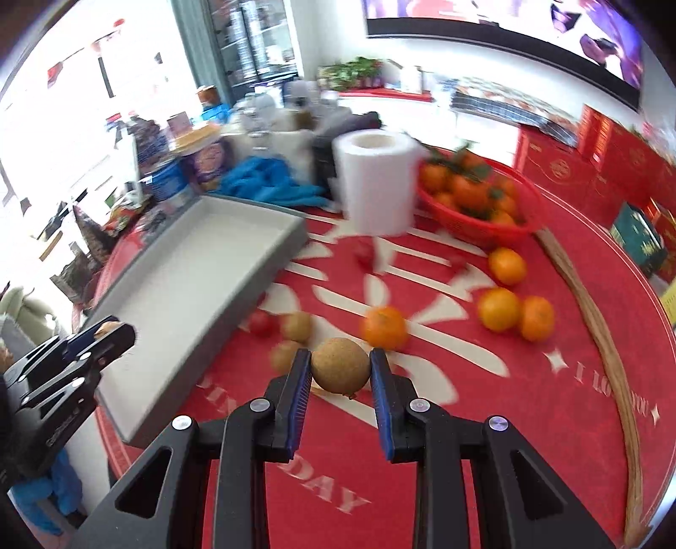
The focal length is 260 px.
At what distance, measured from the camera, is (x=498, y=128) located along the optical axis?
105.4 cm

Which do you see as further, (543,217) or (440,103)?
(440,103)

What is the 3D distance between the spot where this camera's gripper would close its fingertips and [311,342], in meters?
0.089

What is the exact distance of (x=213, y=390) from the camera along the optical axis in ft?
0.640

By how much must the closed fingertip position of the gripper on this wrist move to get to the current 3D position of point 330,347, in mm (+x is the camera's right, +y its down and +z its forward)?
(-5, -11, -20)

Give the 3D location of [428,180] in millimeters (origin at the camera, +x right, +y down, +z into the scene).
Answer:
(97, -120, 260)

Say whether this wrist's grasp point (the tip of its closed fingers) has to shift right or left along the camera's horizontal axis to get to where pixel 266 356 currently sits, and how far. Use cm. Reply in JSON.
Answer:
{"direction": "left", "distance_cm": 6.4}

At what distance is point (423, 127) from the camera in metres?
1.334

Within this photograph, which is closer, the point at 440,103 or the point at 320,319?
the point at 320,319

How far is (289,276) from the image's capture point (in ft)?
0.862

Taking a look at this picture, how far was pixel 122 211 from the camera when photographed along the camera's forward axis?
39.7cm

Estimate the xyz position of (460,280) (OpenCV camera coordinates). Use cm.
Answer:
(11.6, -0.8, 23.4)

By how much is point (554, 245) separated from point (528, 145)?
1.091 metres

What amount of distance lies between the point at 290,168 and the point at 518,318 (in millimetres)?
315

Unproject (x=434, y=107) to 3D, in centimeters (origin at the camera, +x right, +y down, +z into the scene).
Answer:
(55.5, -106.3, 119.2)

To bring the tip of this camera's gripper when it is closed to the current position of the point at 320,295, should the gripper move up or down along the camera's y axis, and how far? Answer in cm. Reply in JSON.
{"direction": "up", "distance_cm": 3.0}

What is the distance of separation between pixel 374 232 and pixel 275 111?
8.23 inches

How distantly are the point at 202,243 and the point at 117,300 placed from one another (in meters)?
0.154

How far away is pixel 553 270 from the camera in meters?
0.225

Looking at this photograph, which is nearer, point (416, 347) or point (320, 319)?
point (416, 347)

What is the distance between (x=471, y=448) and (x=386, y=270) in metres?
0.202

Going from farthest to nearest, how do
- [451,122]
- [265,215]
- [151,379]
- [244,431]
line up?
[451,122]
[265,215]
[151,379]
[244,431]

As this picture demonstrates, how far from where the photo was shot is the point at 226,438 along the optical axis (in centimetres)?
5.9

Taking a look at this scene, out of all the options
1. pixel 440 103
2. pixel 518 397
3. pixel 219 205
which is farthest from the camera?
pixel 440 103

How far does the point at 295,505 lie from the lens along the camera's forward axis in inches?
5.30

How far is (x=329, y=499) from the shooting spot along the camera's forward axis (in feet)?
0.448

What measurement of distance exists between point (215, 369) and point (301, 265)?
13.6cm
